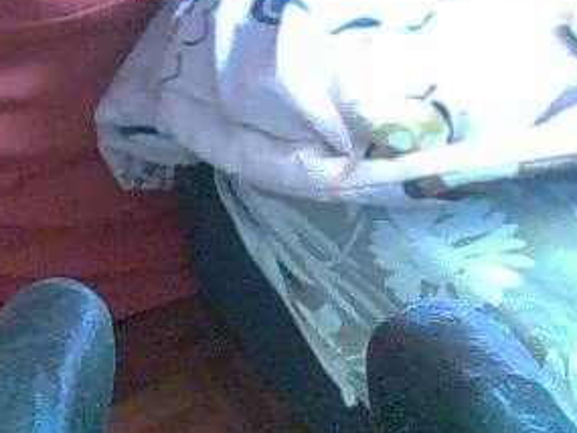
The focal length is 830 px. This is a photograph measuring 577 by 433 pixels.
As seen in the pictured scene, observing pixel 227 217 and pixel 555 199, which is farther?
pixel 227 217

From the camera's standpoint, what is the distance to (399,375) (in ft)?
0.296

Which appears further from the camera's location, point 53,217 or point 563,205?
point 53,217

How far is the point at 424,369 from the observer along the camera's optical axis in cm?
8.5

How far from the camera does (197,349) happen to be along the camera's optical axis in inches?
37.23

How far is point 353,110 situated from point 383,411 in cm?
44.6

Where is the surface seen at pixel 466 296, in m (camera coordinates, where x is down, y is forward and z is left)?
(0.049, 0.500, -0.105)

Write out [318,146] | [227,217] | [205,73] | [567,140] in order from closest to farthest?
[567,140] → [318,146] → [205,73] → [227,217]

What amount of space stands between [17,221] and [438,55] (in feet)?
1.621

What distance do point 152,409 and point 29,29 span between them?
1.417ft

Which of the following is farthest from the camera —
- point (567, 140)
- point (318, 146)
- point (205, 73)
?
point (205, 73)

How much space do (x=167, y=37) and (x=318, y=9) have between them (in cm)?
18.4

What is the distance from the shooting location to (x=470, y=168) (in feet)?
1.600

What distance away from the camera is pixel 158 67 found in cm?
73.8

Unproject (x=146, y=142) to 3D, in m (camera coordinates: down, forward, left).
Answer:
(-0.072, 0.807, 0.142)

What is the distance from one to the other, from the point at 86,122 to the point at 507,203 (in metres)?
0.471

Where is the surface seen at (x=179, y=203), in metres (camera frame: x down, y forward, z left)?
(-0.014, 0.922, 0.126)

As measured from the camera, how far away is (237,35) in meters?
0.641

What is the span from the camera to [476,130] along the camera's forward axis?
495mm

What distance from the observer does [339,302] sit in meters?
0.642

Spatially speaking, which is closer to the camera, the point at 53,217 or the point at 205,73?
the point at 205,73

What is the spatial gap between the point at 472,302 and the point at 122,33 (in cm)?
44.7

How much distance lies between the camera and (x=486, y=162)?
485mm
